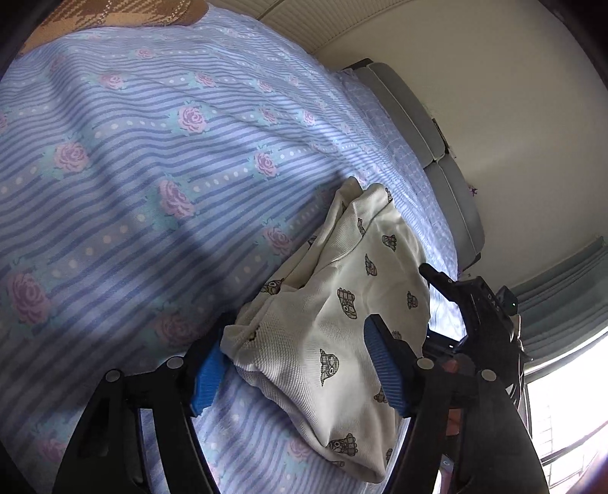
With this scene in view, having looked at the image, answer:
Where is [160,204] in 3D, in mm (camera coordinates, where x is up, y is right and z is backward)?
(25, -66, -93)

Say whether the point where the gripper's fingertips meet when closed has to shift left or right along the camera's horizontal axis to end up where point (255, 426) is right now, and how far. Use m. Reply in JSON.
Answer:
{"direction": "left", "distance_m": 0.022}

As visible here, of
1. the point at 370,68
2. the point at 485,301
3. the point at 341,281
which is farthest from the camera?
the point at 370,68

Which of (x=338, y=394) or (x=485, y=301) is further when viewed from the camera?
(x=485, y=301)

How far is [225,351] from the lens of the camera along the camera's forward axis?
84 mm

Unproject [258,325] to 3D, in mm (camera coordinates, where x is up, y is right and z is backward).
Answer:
(-28, -17, -92)

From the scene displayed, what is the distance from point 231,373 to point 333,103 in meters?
0.524

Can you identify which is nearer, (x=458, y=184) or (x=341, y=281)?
(x=341, y=281)

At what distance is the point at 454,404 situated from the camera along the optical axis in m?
0.053

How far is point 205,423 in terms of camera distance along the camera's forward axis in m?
0.075

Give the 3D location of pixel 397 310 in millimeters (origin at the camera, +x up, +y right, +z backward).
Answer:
(-47, 88, -196)

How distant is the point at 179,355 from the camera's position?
80 mm

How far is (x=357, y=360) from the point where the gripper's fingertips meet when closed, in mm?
45

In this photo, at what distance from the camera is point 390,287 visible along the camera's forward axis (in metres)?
0.199

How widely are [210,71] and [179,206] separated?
156 mm

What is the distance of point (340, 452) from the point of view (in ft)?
0.349

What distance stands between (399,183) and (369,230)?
1.495 feet

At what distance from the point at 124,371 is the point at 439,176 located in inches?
74.55

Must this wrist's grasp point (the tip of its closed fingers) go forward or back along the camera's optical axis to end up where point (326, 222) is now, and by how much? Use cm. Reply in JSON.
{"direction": "forward", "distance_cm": 4.7}

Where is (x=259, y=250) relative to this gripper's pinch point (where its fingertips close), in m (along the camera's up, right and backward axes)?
(0.039, -0.023, -0.002)

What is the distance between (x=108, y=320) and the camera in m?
0.063

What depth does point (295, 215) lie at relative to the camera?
0.553ft

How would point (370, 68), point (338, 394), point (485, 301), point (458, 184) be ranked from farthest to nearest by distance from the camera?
point (458, 184)
point (370, 68)
point (485, 301)
point (338, 394)

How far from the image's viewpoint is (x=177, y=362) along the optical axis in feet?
0.222

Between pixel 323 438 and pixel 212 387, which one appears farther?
pixel 323 438

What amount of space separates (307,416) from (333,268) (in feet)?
0.291
